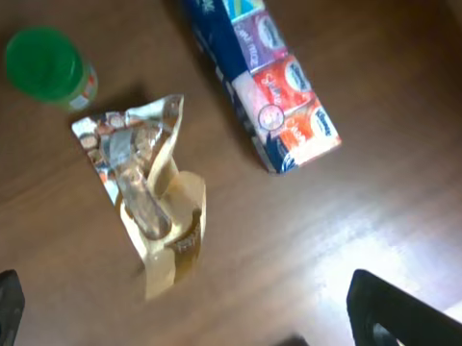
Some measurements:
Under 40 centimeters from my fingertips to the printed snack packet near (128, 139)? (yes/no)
Yes
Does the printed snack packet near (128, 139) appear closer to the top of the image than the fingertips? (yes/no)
Yes
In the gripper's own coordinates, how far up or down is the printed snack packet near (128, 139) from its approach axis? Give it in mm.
36 millimeters down
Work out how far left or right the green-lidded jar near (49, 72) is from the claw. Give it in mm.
131 millimeters to the left
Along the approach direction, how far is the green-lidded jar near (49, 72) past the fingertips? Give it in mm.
229 millimeters
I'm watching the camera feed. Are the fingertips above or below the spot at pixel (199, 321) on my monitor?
Above
